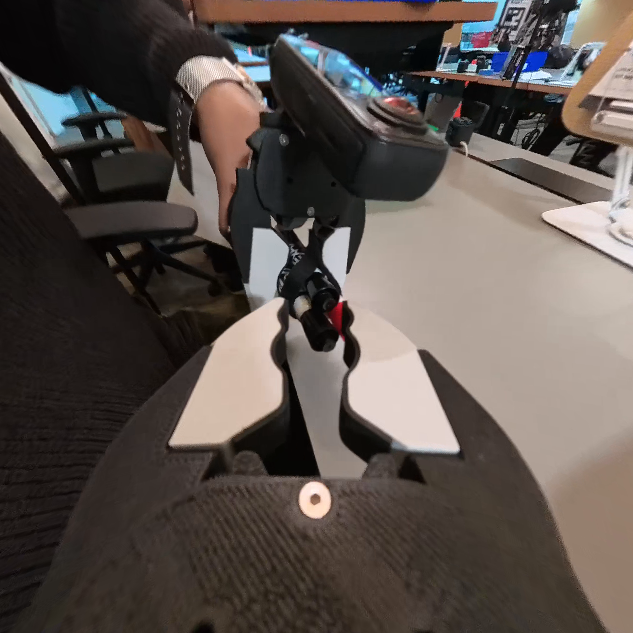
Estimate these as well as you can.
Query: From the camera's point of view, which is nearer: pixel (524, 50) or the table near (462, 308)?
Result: The table near (462, 308).
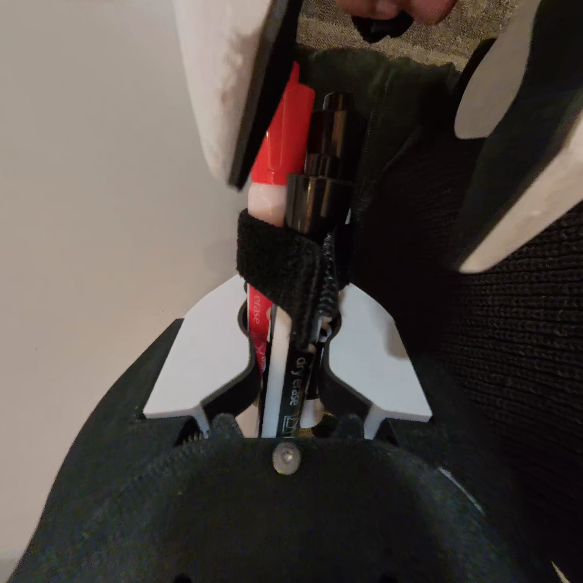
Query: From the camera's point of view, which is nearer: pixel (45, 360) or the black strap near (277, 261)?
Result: The black strap near (277, 261).
